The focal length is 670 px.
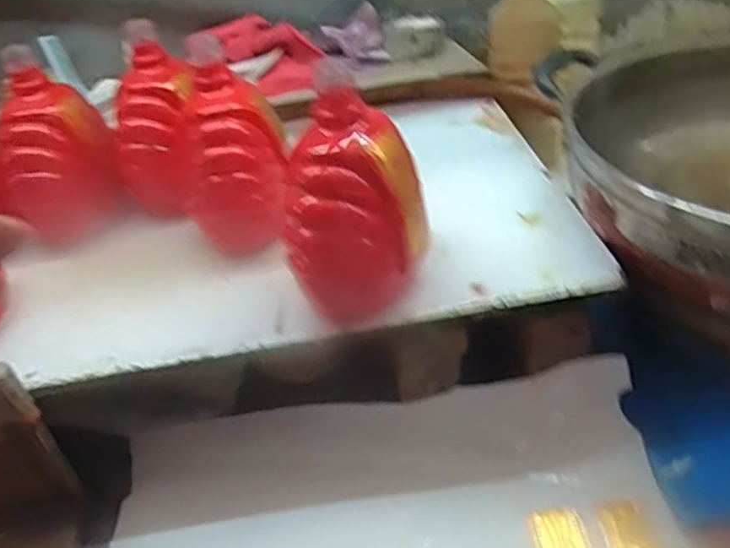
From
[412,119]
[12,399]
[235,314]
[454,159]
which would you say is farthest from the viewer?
[412,119]

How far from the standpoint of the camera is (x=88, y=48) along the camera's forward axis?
0.877 metres

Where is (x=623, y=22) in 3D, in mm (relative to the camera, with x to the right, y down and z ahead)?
(396, -386, 1033)

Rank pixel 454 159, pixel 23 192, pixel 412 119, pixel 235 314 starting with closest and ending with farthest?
pixel 235 314
pixel 23 192
pixel 454 159
pixel 412 119

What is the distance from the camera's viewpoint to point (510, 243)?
531 mm

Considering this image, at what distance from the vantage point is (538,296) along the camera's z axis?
46.9 centimetres

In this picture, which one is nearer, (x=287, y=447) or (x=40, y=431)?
(x=40, y=431)

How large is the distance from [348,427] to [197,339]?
5.33 inches

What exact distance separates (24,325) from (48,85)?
0.668 ft

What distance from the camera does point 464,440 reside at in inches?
19.94

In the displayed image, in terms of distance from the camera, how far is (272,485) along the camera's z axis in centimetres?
52.3

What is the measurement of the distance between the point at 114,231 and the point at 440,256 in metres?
0.307

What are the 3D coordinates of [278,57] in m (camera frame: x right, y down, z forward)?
(-0.112, -0.281, 0.876)

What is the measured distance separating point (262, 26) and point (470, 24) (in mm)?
322

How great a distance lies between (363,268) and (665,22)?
32.93 inches

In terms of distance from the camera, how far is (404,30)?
89.1 centimetres

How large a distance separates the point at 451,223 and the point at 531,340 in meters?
0.133

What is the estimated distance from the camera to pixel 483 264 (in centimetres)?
51.5

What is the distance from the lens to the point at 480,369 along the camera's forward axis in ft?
1.637

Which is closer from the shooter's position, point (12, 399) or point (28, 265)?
point (12, 399)

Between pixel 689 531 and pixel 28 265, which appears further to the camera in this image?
pixel 28 265

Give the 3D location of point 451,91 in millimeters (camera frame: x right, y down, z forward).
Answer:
(100, -210, 777)

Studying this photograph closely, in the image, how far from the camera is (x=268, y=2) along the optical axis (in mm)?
915
